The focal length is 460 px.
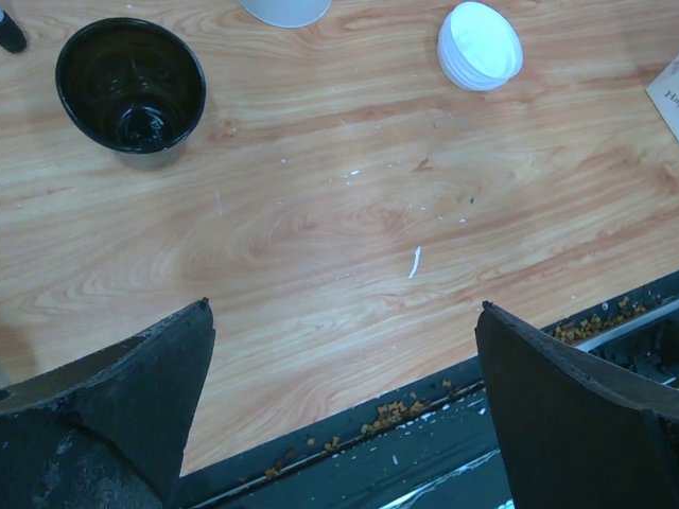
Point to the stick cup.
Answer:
(286, 10)

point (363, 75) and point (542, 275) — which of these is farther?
point (542, 275)

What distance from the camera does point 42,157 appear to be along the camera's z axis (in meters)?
0.37

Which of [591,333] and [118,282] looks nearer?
[118,282]

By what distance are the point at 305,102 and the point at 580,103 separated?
34.5 cm

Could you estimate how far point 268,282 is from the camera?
1.351 feet

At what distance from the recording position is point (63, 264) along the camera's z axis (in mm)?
364

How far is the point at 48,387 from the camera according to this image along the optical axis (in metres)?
0.08

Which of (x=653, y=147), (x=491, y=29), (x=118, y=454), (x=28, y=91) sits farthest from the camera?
(x=653, y=147)

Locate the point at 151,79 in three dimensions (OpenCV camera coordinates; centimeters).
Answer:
(-14.3, -13.3, 35.1)

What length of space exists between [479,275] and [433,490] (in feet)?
0.71

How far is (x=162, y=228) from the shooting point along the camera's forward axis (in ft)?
1.28

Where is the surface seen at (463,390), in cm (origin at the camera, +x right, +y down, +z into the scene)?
(12.8, 14.1, 47.1)

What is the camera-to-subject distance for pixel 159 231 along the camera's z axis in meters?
0.39

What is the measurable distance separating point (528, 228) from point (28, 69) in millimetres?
494

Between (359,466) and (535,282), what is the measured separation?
0.883 ft

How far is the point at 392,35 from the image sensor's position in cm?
47.6

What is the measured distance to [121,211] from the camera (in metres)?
0.38
